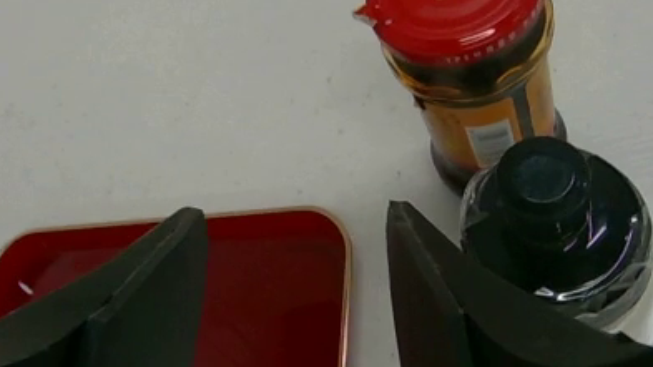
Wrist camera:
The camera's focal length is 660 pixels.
1. Gripper aimed at the black-capped jar @ (560, 221), within 0.04 meters? Write 1 for yes and 0 for no.
0
